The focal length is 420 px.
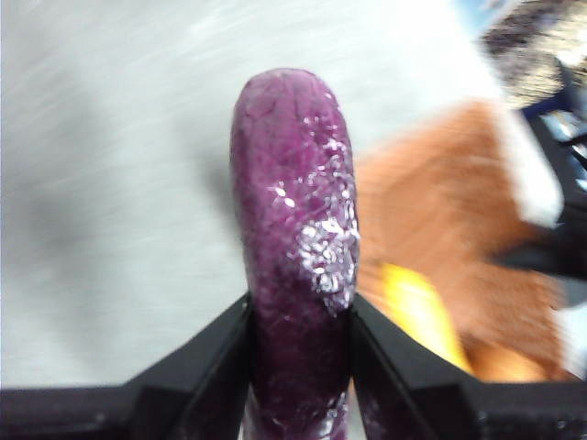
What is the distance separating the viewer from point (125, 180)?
13.54 inches

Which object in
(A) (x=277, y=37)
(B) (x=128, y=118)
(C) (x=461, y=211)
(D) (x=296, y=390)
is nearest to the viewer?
(D) (x=296, y=390)

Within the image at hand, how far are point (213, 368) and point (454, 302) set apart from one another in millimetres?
411

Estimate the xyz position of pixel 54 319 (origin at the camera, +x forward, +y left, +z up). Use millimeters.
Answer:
(290, 170, -69)

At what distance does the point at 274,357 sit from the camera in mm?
113

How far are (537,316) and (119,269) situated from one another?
39.6cm

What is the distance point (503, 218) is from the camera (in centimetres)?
41.3

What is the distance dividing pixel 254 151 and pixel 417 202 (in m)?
0.362

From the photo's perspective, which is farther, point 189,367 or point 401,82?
point 401,82

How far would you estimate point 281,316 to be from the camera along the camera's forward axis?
4.30 inches

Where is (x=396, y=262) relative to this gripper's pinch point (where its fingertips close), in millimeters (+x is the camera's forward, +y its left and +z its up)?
(290, -98, -16)

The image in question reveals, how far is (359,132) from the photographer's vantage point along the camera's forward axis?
0.518 m

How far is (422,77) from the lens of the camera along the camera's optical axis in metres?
0.633

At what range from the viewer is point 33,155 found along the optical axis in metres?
0.311

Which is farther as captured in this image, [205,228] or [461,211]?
[461,211]

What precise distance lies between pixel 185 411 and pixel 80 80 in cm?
35.0

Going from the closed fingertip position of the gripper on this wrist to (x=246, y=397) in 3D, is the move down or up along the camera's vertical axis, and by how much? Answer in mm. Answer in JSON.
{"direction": "down", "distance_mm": 22}

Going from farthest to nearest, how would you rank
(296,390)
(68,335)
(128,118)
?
(128,118) > (68,335) > (296,390)

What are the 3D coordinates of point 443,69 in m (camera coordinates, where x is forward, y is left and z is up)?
(0.675, -0.231, 0.245)

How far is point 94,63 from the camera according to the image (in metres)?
0.356

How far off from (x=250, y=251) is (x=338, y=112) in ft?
0.144

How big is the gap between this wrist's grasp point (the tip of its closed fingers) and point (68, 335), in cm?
23.3

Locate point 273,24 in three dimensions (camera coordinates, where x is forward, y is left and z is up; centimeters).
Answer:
(48.2, 3.1, 22.7)

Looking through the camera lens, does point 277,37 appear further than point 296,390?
Yes

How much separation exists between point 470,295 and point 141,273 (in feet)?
1.106

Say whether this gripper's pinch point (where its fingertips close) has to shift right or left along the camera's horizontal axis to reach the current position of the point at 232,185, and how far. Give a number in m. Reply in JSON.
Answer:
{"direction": "left", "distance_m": 0.018}

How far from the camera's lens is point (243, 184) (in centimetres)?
10.4
